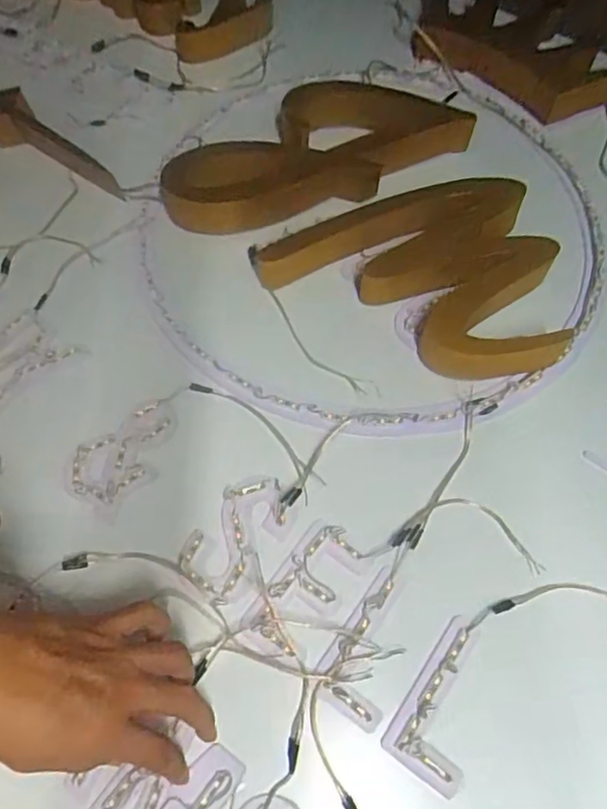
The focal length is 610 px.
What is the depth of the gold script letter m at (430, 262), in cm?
59.2
